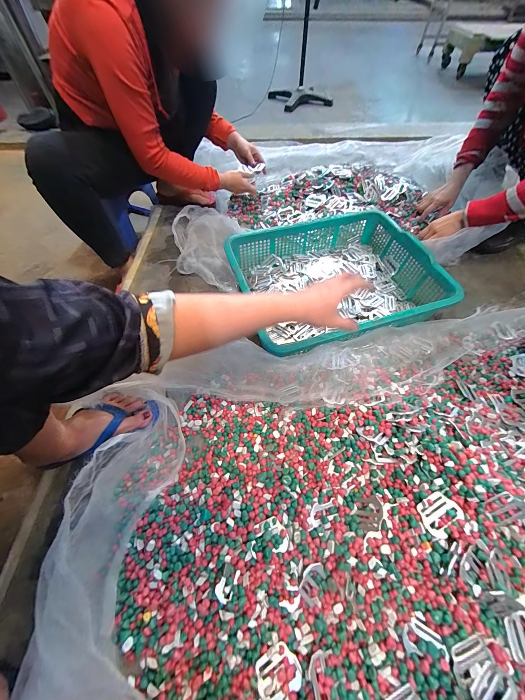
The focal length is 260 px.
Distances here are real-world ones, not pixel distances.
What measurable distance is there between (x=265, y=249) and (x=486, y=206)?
0.613 m

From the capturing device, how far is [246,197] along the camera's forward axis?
99.0 cm

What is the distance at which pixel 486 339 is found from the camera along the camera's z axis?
65.3cm

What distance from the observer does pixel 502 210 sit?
69.2cm

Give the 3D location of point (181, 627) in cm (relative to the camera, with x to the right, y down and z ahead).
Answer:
(-11.5, 39.4, 36.7)

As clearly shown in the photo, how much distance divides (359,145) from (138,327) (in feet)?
4.846

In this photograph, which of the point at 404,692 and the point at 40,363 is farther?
the point at 404,692

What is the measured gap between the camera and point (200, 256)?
2.555 ft

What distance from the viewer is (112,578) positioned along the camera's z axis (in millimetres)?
387

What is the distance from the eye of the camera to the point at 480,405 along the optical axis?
55.3 centimetres

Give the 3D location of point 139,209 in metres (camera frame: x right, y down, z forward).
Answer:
(-0.553, -0.633, 1.168)

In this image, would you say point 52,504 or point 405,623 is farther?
point 52,504

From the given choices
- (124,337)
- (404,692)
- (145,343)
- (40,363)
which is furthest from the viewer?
(404,692)

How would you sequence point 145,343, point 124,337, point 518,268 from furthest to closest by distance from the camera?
point 518,268 > point 145,343 > point 124,337

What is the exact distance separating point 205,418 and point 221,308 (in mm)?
293

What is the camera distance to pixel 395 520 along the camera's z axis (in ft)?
1.322

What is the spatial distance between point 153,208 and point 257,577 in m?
1.129

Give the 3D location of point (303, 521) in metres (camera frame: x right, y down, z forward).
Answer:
(0.065, 0.274, 0.413)

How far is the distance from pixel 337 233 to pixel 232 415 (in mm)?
628

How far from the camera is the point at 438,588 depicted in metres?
0.357

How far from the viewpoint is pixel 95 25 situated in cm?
51.1

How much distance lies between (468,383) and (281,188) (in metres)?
0.905

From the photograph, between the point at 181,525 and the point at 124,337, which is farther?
the point at 181,525
